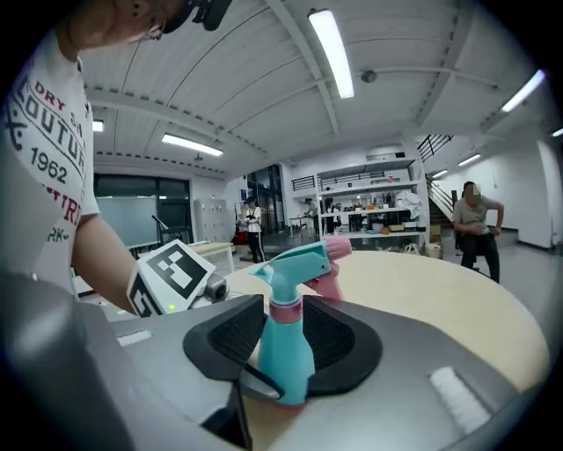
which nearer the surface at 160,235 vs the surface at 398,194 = the surface at 398,194
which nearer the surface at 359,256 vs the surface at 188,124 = the surface at 359,256
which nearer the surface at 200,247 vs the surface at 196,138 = the surface at 200,247
